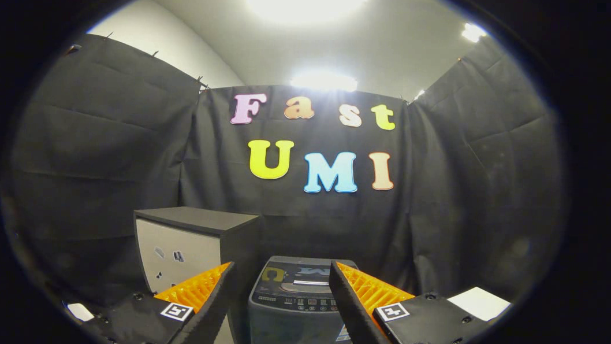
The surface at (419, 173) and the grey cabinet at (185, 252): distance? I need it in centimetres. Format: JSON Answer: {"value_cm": 145.8}
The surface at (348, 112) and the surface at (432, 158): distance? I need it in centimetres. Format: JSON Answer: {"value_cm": 75.6}
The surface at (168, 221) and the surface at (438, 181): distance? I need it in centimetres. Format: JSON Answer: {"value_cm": 145.4}
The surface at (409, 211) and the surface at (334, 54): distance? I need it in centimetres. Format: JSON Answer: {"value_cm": 254.3}
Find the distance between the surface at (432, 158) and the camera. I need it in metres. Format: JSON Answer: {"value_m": 1.140}
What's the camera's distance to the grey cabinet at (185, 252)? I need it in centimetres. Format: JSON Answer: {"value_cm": 37.9}
